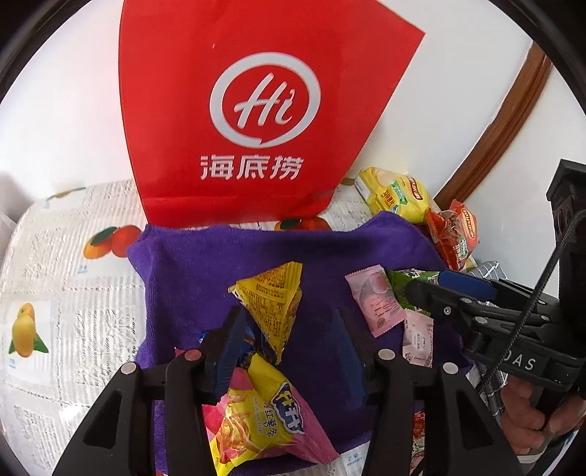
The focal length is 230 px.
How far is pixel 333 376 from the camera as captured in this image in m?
0.18

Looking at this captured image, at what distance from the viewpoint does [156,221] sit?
21.7 centimetres

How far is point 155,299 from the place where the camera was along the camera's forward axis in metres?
0.15

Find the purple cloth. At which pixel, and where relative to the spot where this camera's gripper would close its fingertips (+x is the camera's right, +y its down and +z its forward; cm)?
[190,264], offset (-9.1, -2.6, 6.6)

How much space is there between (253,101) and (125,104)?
9.8 cm

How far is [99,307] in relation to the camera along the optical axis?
6.29 inches

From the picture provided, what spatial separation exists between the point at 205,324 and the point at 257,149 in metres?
0.16

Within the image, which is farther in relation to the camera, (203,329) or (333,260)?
(333,260)

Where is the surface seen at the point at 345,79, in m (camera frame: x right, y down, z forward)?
(0.044, -0.137, 0.132)

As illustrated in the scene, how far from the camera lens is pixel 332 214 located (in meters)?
0.33

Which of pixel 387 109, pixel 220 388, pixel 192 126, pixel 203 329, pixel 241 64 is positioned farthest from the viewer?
pixel 387 109

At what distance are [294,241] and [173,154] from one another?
5.70 inches

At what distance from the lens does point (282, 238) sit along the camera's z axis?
0.23 metres

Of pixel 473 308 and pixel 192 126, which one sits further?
pixel 192 126

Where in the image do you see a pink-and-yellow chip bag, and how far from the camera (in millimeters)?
[256, 421], 97 millimeters

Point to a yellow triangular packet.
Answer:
[273,293]

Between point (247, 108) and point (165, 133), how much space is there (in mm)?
66

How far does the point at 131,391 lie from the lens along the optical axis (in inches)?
1.99

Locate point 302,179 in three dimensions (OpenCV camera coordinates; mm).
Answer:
(14, -78, 224)

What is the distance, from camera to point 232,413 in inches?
4.13
